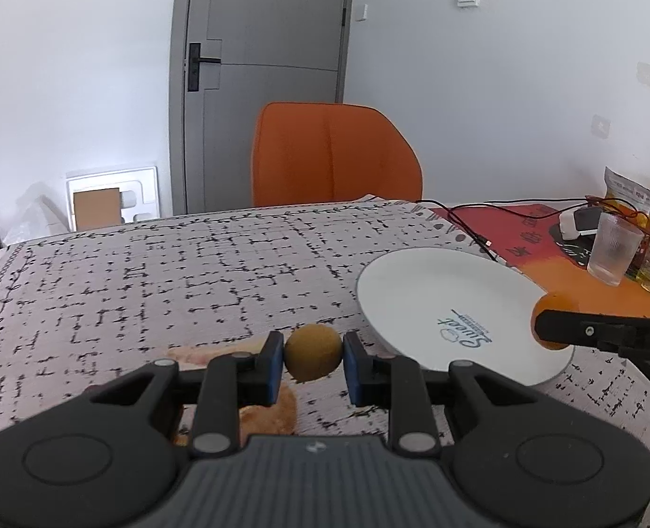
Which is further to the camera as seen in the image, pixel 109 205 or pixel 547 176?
pixel 109 205

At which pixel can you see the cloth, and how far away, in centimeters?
[177, 282], 32.9 centimeters

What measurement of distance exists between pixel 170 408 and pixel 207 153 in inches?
65.03

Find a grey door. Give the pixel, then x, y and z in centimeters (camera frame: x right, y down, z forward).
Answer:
(267,37), at (-26.6, -107.1, 139.1)

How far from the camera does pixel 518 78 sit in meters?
0.799

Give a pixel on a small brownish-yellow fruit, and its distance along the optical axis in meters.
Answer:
(313, 353), 0.132 meters

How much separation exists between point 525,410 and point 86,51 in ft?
5.791

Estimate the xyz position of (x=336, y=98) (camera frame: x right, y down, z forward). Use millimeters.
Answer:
(63, -865, 1691)

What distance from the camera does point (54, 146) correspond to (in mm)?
1191

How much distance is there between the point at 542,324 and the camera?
0.174m

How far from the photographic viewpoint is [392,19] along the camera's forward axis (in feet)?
3.995

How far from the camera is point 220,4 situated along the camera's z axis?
1.213 metres

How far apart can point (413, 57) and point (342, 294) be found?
48.56 inches

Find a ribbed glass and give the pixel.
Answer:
(613, 249)

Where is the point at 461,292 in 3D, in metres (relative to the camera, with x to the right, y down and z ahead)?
(0.143, 0.030, 0.348)

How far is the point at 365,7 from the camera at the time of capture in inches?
53.36

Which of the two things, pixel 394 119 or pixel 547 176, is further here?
pixel 394 119

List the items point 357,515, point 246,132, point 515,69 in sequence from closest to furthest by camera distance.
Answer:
1. point 357,515
2. point 515,69
3. point 246,132

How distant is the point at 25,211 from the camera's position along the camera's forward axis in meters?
1.111

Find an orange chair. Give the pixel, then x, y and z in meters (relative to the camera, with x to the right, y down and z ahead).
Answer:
(335, 154), at (0.028, -0.271, 0.844)

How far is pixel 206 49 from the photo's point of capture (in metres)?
1.300

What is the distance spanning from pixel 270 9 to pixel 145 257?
5.015ft
